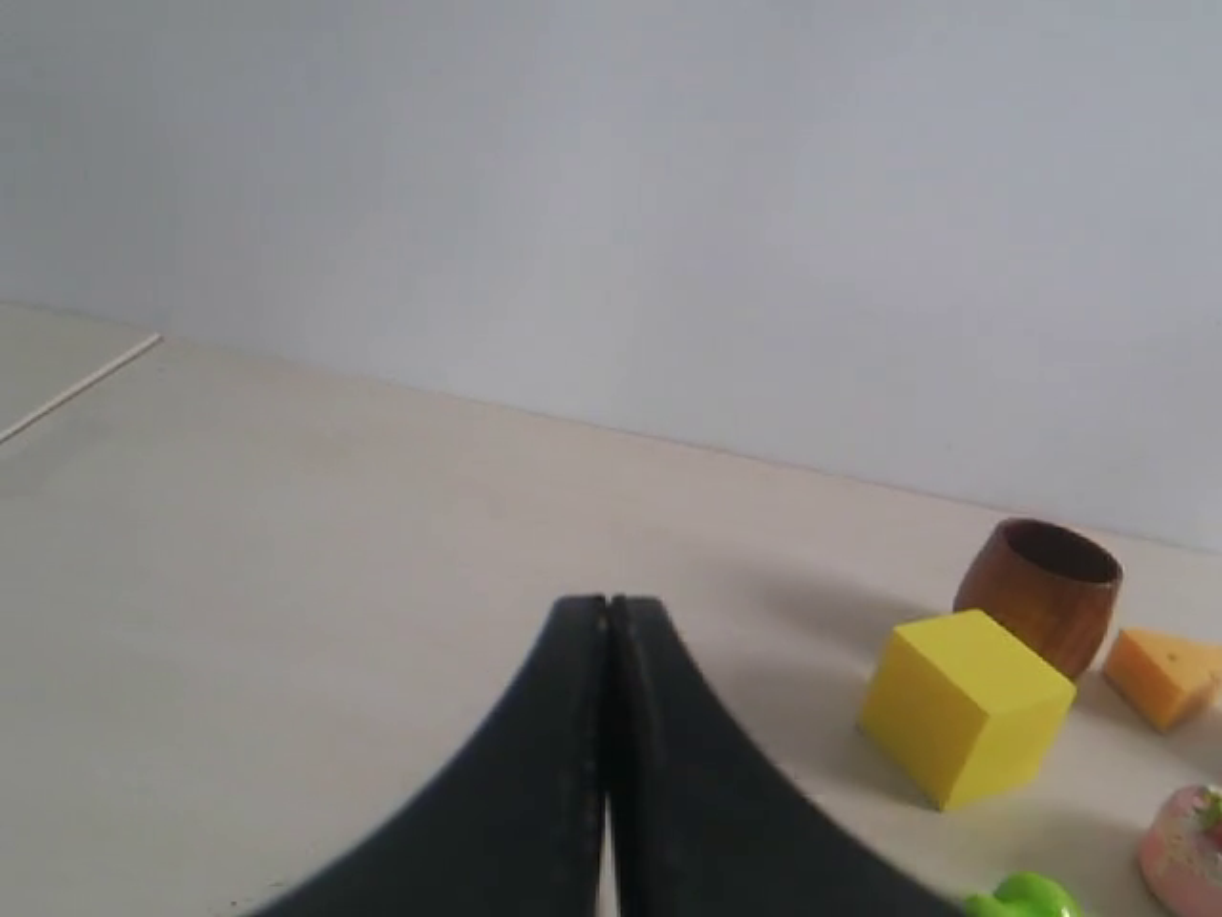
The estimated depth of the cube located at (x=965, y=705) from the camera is 40.4 centimeters.
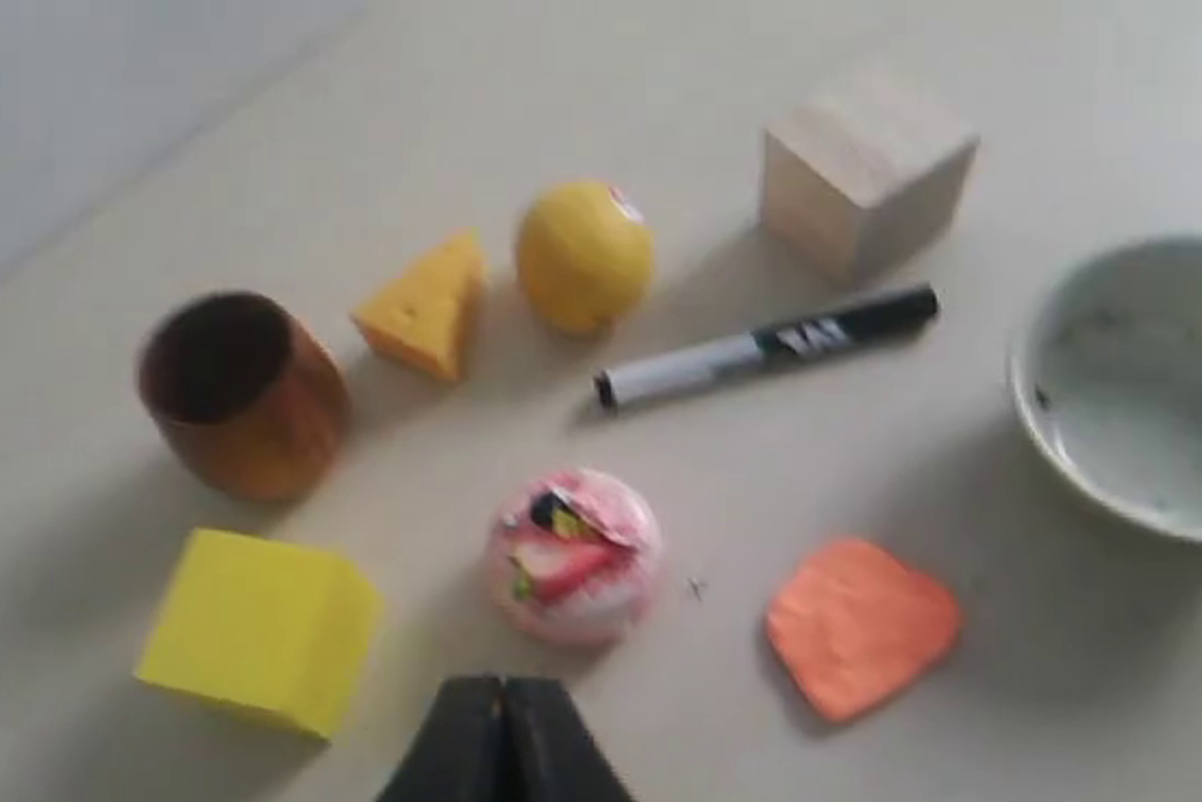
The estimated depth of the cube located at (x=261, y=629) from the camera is 38.8 centimeters.
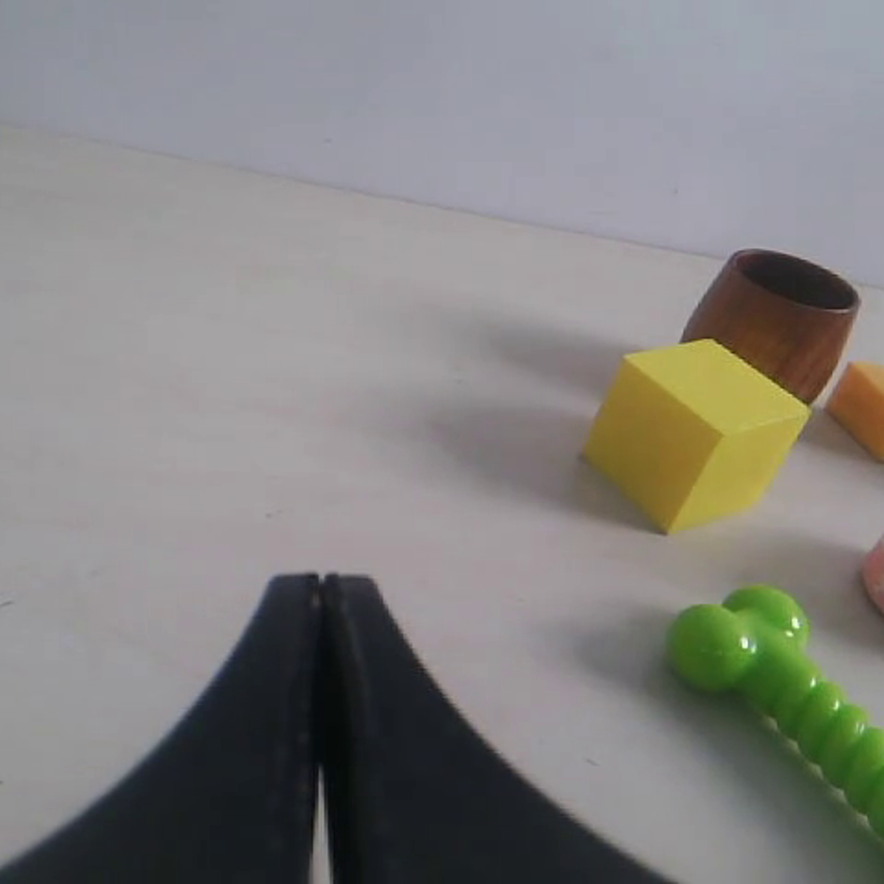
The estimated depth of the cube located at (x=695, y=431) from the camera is 38.0 centimeters.
